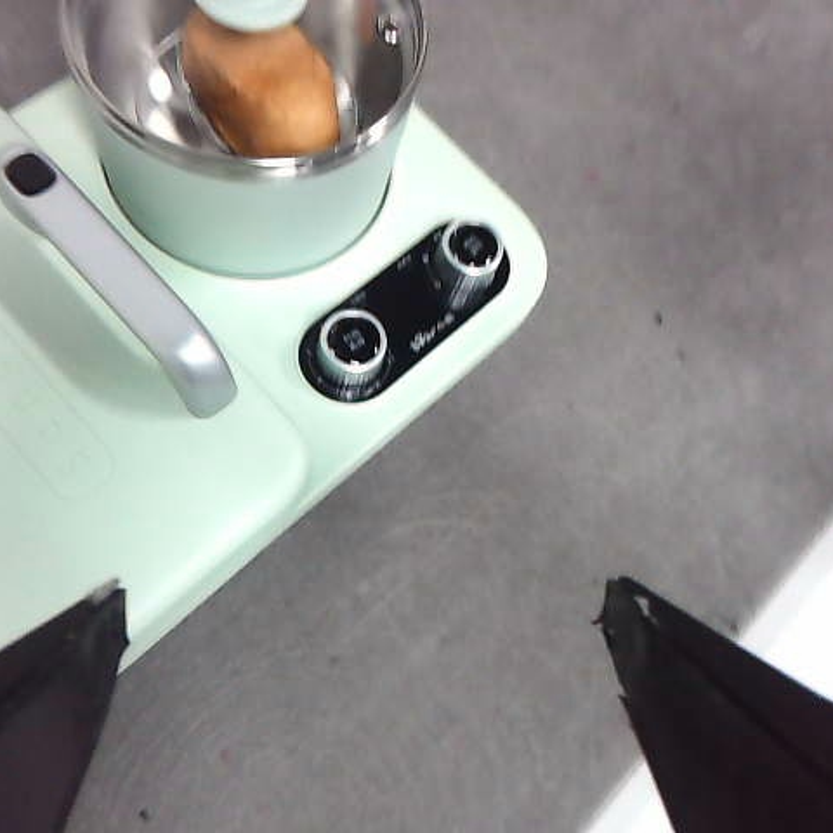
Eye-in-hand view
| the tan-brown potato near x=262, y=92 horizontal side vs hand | left |
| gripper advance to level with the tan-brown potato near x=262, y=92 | 0.26 metres |
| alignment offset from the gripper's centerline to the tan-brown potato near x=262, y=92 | left 0.05 metres / up 0.08 metres |
